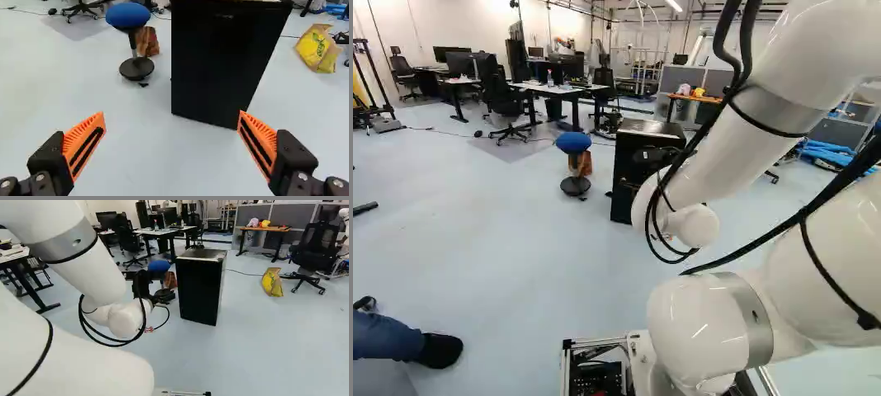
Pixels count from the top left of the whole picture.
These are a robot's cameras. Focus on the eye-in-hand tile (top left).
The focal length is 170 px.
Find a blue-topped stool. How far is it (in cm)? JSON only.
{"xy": [128, 16], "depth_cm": 109.9}
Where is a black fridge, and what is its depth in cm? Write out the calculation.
Pixel: (219, 54)
Endpoints: (171, 49), (270, 56)
Size in pixels = √((270 − 171)² + (56 − 49)²) = 99 px
True size ≈ 44.6 cm
Depth = focal length × true size / size in pixels = 170 × 44.6 / 99 = 76.6 cm
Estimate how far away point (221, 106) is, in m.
0.997
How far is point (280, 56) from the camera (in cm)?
170.9
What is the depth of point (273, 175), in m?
0.117
